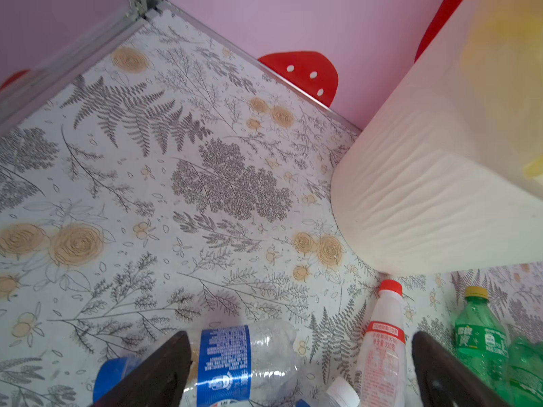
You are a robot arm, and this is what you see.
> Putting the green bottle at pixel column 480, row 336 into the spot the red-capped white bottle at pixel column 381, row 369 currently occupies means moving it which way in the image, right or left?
Left.
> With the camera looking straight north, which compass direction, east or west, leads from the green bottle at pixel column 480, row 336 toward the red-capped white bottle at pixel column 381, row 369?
West.
